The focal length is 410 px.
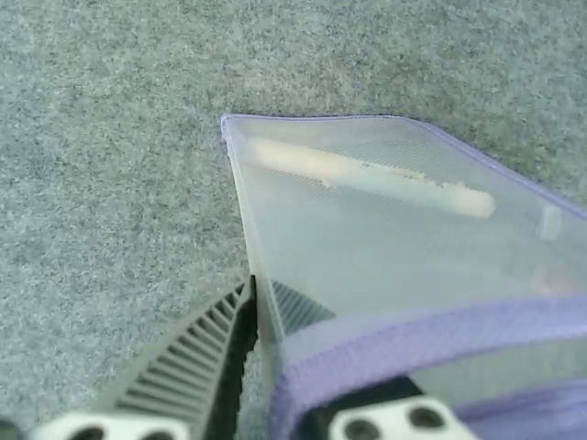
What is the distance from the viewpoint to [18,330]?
249 mm

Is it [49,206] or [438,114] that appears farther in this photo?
[438,114]

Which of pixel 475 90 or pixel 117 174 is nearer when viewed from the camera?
pixel 117 174

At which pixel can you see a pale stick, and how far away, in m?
(367, 176), 0.240 m

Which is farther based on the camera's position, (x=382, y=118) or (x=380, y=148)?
(x=382, y=118)

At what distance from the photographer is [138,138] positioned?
10.19 inches

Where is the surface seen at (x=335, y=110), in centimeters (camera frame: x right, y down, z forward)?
(2.9, -7.2, 27.3)

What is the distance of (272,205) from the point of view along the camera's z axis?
230 mm

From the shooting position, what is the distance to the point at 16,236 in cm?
25.0

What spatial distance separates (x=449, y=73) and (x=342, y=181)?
118 mm

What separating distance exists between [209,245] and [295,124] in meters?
0.094

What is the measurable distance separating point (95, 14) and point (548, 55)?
30.4cm

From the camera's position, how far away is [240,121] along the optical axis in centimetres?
26.4

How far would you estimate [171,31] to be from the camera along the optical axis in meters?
0.263

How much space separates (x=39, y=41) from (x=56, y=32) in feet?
0.038

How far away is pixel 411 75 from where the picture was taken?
28.0cm

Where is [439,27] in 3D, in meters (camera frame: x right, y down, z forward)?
(0.101, -0.131, 0.283)

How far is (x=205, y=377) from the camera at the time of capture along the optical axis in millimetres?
89
